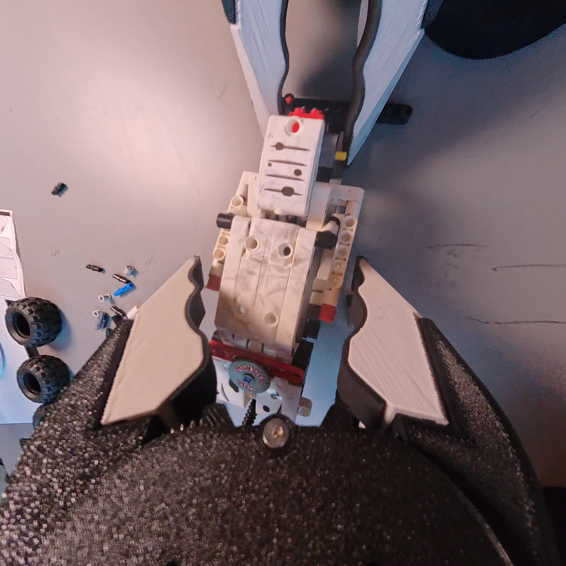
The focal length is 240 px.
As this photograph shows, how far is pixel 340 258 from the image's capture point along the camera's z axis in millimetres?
122

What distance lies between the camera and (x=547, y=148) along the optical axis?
137 millimetres

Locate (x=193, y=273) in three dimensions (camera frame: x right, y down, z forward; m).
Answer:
(-0.044, -0.005, 0.117)

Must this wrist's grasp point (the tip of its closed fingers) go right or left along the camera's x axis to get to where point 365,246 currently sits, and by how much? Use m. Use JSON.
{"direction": "right", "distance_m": 0.060}

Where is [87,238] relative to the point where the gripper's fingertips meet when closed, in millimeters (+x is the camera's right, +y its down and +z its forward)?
(-198, -31, 88)

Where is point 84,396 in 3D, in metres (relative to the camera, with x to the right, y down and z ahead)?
(-0.052, 0.030, 0.063)

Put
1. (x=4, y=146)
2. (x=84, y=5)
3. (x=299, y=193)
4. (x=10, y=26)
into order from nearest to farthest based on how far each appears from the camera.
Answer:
1. (x=299, y=193)
2. (x=84, y=5)
3. (x=10, y=26)
4. (x=4, y=146)

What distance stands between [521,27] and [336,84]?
0.309ft

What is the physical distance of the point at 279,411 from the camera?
0.436ft

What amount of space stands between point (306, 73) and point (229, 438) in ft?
0.690

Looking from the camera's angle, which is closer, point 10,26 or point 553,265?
point 553,265

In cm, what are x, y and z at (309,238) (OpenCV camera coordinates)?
(1.2, -2.0, 10.5)

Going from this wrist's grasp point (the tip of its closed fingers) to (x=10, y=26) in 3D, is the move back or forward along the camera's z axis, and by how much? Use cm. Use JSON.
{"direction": "forward", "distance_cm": 6.3}

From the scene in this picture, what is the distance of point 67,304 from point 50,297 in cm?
2.7

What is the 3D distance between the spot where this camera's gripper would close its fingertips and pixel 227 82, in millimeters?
143

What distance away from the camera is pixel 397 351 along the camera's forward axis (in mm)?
76

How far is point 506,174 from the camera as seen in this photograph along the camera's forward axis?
14.4 centimetres

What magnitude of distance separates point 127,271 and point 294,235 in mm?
197

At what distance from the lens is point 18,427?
34.3 centimetres

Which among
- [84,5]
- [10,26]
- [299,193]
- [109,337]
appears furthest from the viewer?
[10,26]

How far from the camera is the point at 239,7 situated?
96mm

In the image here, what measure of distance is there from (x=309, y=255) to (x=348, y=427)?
68 millimetres

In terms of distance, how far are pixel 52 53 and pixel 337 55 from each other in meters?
0.252

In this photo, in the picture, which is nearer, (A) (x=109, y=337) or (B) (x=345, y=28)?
(A) (x=109, y=337)

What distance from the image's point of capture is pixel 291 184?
108 millimetres

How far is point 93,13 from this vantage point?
0.633ft

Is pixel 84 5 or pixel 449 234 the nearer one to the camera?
pixel 449 234
